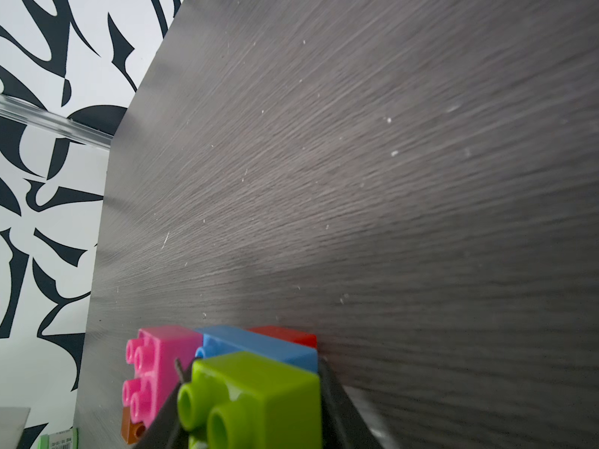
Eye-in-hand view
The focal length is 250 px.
[INFO] depth at pixel (x=256, y=233): 16 cm
[INFO] pixel (x=477, y=405) distance to camera: 8 cm
[INFO] pixel (x=316, y=336)–pixel (x=65, y=297) distance: 73 cm
[INFO] deeper object, pixel (x=371, y=96) vs pixel (x=65, y=297): pixel (x=65, y=297)
[INFO] depth at pixel (x=274, y=130): 16 cm
[INFO] camera range to pixel (x=316, y=336): 12 cm
[INFO] pixel (x=477, y=405) to pixel (x=256, y=233) dist: 12 cm
[INFO] dist pixel (x=371, y=96) to pixel (x=124, y=112): 69 cm
